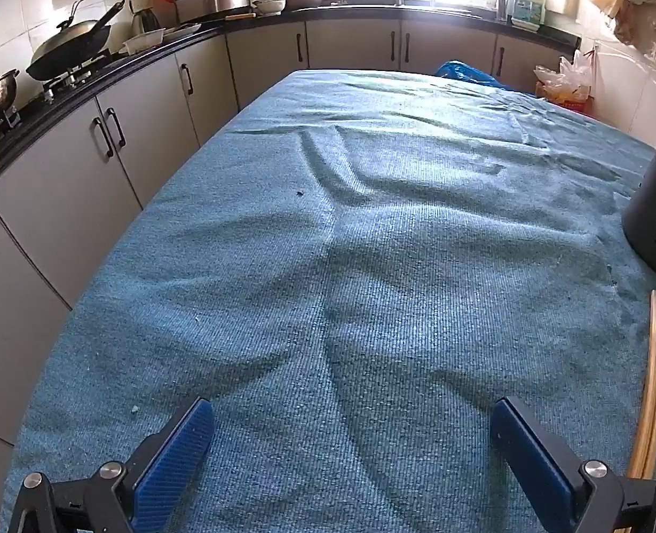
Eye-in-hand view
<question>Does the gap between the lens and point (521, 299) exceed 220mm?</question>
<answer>no</answer>
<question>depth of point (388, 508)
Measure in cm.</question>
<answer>7.6cm</answer>
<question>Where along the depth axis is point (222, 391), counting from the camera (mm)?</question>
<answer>106mm</answer>
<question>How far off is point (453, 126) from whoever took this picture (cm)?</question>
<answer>24.5cm</answer>
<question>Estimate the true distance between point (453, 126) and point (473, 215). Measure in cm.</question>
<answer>12.7cm</answer>
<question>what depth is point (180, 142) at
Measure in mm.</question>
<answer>1050mm</answer>
